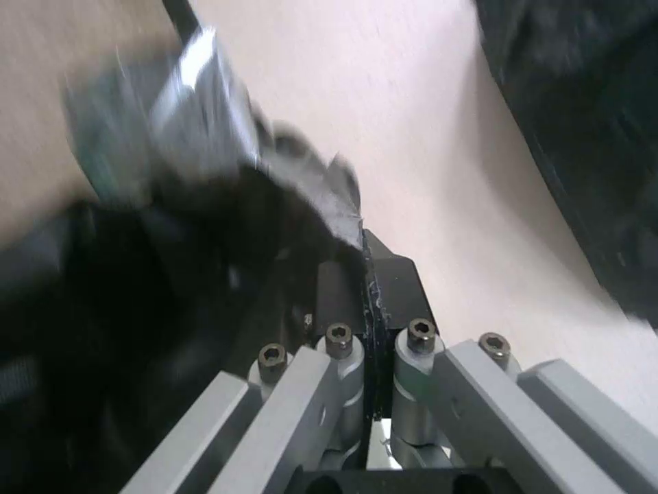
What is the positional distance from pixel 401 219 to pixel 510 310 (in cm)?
16.0

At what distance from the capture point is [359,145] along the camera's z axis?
0.47m

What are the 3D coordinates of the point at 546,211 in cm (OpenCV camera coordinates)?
(23.3, -2.9, 35.5)

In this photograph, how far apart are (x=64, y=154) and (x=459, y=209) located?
506 mm

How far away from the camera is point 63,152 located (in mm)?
419

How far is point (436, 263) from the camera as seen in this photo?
446 millimetres

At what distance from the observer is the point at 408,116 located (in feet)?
1.39

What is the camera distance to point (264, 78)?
54.6cm

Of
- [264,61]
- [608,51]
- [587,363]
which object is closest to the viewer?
[608,51]

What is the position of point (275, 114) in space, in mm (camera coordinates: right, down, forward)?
(-92, -166, 550)

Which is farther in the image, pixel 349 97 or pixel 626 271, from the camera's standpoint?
pixel 349 97

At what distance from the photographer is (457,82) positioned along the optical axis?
0.38 meters

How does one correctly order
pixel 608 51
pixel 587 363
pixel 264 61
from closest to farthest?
pixel 608 51, pixel 587 363, pixel 264 61

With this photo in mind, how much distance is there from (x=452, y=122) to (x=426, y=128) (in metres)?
0.03

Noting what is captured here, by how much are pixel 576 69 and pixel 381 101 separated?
219 mm

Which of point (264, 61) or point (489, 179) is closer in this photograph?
point (489, 179)

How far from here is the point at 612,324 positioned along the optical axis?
34.1 cm

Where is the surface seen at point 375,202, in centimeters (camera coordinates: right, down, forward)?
(6.4, -4.8, 48.1)

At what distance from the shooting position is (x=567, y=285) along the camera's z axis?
0.36 meters

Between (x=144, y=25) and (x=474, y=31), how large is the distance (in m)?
0.53

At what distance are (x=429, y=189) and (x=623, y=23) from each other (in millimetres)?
216

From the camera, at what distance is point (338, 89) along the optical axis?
47.3cm

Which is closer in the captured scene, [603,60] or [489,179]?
[603,60]
